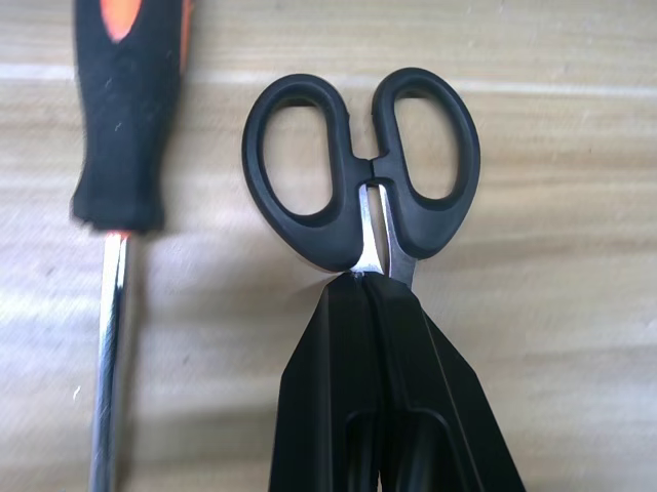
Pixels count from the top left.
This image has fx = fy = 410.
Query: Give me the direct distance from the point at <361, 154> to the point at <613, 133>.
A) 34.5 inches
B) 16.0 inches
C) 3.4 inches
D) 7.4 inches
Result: C) 3.4 inches
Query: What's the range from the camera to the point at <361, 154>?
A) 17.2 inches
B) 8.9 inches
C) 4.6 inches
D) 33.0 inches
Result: C) 4.6 inches
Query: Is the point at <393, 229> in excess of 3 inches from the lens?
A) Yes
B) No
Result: A) Yes
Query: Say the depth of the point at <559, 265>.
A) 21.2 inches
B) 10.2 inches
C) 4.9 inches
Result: C) 4.9 inches
